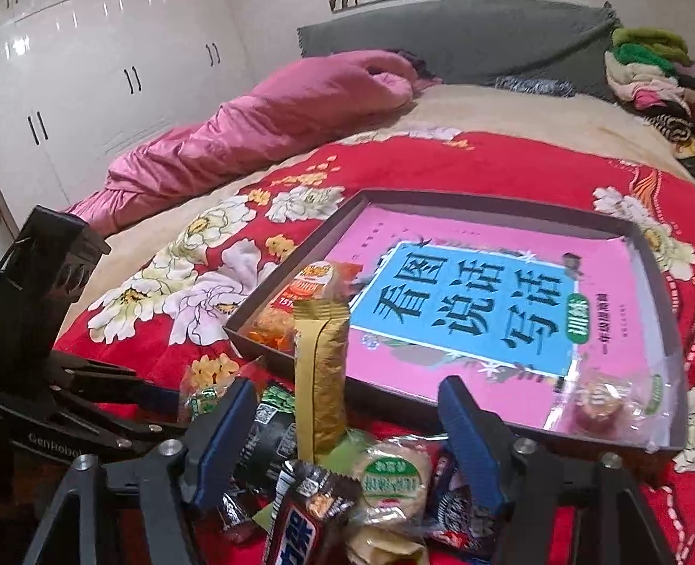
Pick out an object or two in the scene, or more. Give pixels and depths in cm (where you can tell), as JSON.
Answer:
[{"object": "round pastry", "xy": [395, 476], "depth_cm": 11.7}, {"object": "chocolate bar", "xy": [307, 534], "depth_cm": 10.7}, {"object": "clear-wrapped reddish cake", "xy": [601, 397]}, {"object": "pink quilt", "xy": [257, 127], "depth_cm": 69.7}, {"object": "gold stick packet", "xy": [321, 370], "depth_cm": 14.2}, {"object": "shallow dark box", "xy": [484, 201], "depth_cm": 29.8}]

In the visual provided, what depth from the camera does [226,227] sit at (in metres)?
0.41

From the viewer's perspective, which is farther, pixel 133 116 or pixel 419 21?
pixel 133 116

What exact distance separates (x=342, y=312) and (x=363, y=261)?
6.18 inches

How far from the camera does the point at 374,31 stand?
168.6cm

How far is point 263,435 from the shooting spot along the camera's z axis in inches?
6.16

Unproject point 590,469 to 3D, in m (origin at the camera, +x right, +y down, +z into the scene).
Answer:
(0.066, 0.050, 0.059)

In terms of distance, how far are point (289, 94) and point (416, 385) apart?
74.2 centimetres

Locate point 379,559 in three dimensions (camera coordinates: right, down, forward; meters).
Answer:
(0.014, 0.124, 0.106)

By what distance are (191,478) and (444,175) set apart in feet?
1.48

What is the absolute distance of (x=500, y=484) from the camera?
0.197ft

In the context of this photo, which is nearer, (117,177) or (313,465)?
(313,465)

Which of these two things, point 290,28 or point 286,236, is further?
point 290,28

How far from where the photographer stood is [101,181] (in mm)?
1679

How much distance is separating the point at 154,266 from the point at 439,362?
1.284 ft

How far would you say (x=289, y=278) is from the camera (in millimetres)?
276

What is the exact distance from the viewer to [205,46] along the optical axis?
6.543 feet

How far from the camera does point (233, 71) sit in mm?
2282
